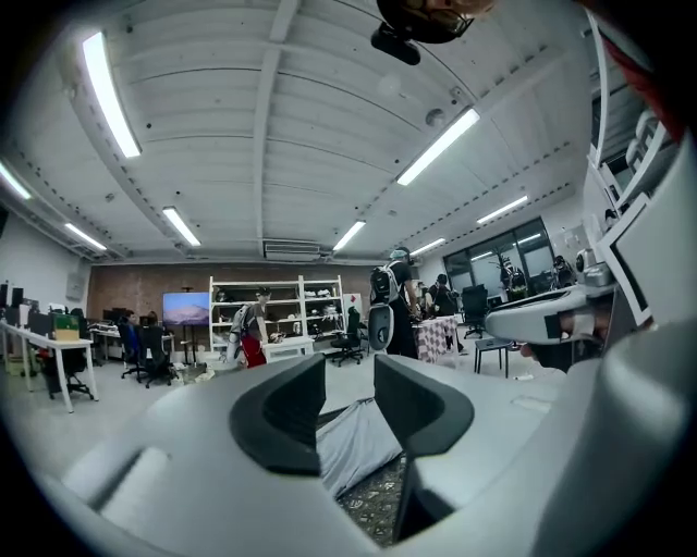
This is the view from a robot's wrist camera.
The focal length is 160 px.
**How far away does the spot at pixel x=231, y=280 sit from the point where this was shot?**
Around 3.55 metres.

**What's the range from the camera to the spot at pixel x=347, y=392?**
Around 1.94 metres.

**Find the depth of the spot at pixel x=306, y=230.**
Around 3.54 metres.

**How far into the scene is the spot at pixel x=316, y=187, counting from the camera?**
Around 2.35 metres.

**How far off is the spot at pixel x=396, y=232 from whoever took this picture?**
Around 4.05 metres.

